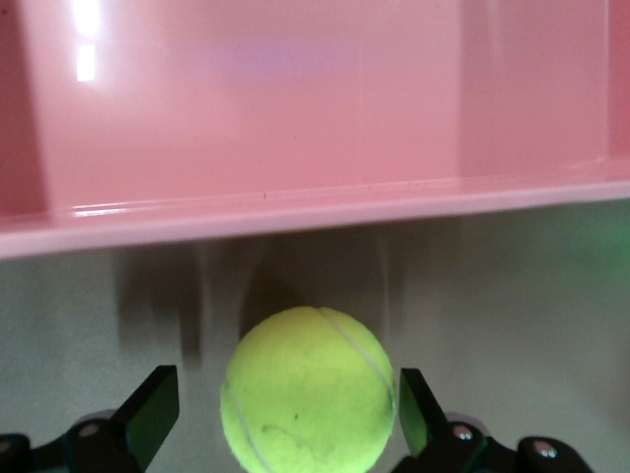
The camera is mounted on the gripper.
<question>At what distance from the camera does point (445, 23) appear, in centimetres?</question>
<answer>Around 18.7 cm.</answer>
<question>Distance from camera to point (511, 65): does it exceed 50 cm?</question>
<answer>No.</answer>
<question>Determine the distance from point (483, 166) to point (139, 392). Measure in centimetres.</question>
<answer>My estimate is 18.4 cm.</answer>
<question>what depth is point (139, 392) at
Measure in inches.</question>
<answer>About 5.0 in from the camera.</answer>
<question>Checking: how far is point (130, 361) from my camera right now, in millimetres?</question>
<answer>Roughly 162 mm.</answer>
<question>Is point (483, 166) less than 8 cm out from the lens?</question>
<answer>No.</answer>
